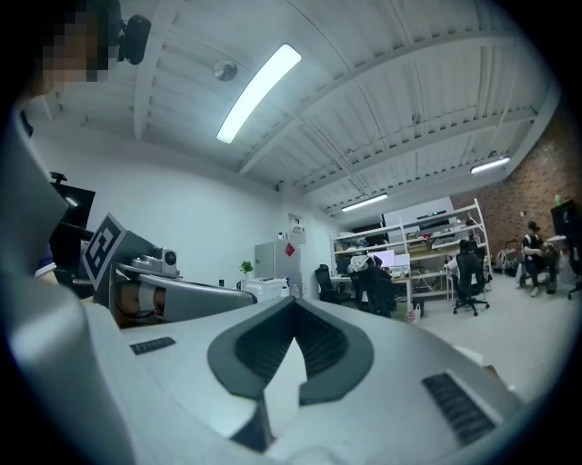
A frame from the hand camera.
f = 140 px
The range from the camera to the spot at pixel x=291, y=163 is 2.30 m.
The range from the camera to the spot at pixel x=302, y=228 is 2.83 m.
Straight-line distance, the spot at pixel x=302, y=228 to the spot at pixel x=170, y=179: 2.43 m.
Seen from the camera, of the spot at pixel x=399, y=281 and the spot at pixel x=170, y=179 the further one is the spot at pixel x=399, y=281.
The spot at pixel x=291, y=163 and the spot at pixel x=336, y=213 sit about 2.75 m from each other.
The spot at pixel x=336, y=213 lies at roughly 4.50 m from the camera.
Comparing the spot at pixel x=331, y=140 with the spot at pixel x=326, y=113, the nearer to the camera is the spot at pixel x=326, y=113.
